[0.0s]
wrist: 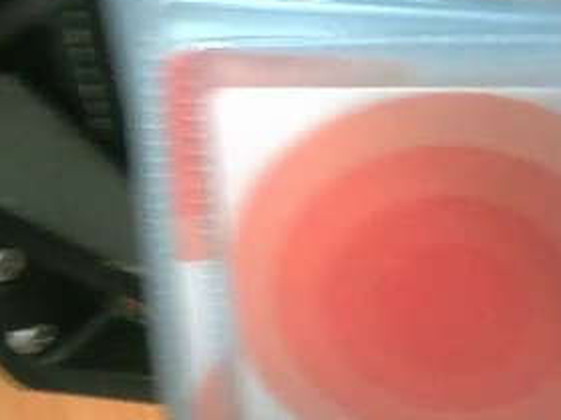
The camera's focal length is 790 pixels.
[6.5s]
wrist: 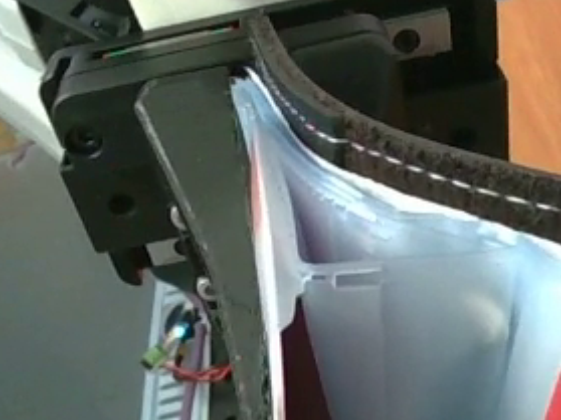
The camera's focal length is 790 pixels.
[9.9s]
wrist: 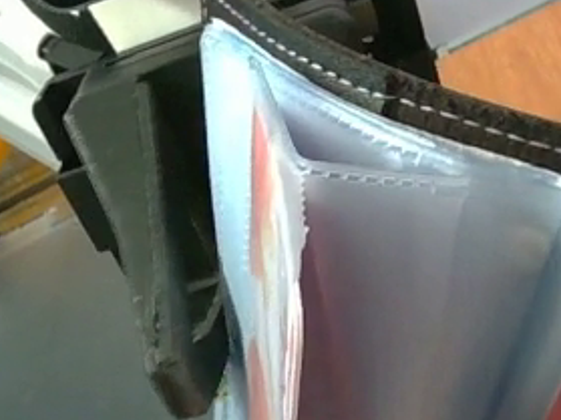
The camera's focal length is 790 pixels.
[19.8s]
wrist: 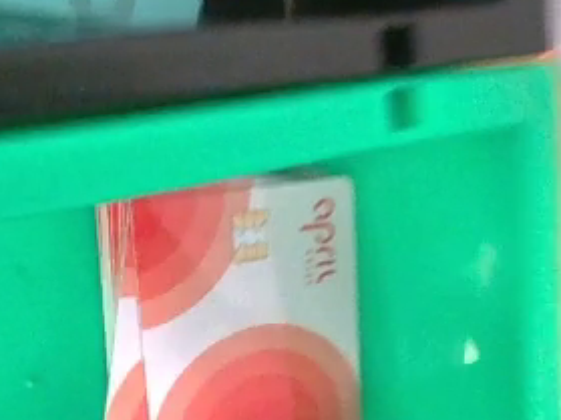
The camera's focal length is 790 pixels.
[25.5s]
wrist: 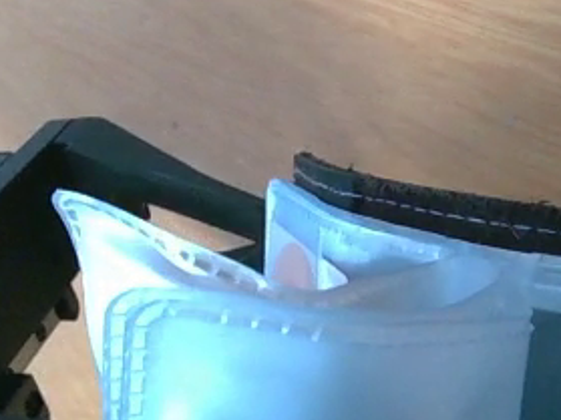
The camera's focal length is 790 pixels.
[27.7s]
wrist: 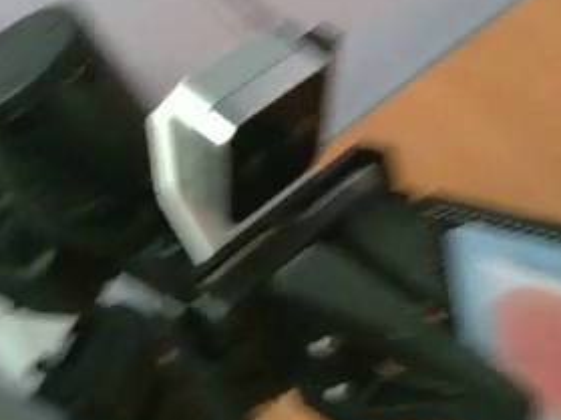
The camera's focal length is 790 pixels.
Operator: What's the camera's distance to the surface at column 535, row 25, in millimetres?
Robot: The depth of the surface at column 535, row 25 is 702 millimetres.
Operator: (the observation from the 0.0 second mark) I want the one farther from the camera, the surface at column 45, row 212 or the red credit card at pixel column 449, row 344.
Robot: Comparing how far the surface at column 45, row 212 and the red credit card at pixel column 449, row 344 are from the camera, the farther is the surface at column 45, row 212.
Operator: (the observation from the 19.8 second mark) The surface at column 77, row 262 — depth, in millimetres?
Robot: Along the camera's viewing axis, the surface at column 77, row 262 is 179 millimetres out.
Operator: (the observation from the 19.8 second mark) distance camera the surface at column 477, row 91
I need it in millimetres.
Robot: The camera is separated from the surface at column 477, row 91 by 132 millimetres.
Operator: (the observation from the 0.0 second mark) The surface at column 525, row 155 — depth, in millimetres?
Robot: The surface at column 525, row 155 has a depth from the camera of 80 millimetres.
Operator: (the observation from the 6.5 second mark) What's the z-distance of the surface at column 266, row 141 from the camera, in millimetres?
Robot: The range from the camera to the surface at column 266, row 141 is 107 millimetres.
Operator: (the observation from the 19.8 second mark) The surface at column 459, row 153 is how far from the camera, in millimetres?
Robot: From where the picture was taken, the surface at column 459, row 153 is about 153 millimetres away.
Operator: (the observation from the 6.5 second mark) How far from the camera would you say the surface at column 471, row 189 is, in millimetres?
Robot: The surface at column 471, row 189 appears at a camera distance of 86 millimetres.
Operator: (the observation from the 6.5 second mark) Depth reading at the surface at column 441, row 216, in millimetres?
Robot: The camera sees the surface at column 441, row 216 at a depth of 88 millimetres.
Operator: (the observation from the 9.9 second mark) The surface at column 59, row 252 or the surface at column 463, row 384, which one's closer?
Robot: Of the surface at column 463, row 384 and the surface at column 59, row 252, nearest the camera position is the surface at column 463, row 384.
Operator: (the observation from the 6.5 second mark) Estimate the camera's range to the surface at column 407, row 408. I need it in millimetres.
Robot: From the lens, the surface at column 407, row 408 is about 96 millimetres away.
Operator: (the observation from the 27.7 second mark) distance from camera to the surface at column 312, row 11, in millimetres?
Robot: The surface at column 312, row 11 appears at a camera distance of 774 millimetres.
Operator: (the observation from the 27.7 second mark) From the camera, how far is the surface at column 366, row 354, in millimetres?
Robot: The distance between the lens and the surface at column 366, row 354 is 248 millimetres.
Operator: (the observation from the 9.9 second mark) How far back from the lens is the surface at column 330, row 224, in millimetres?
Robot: The camera sees the surface at column 330, row 224 at a depth of 91 millimetres.
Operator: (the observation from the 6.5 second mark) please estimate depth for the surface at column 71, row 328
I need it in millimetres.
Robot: From the lens, the surface at column 71, row 328 is about 588 millimetres away.
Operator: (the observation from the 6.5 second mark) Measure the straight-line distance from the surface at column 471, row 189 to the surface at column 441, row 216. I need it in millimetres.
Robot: In the real scene, the surface at column 471, row 189 and the surface at column 441, row 216 are separated by 5 millimetres, point to point.
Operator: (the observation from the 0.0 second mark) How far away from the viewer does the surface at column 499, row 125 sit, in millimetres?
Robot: Measured from the camera, the surface at column 499, row 125 is 80 millimetres away.
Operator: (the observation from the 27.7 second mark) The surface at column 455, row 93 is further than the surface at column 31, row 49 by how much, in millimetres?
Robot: Subtracting the depth of the surface at column 31, row 49 from that of the surface at column 455, row 93 gives 424 millimetres.
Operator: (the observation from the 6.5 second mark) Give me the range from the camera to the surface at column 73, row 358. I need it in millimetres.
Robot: The distance between the lens and the surface at column 73, row 358 is 567 millimetres.
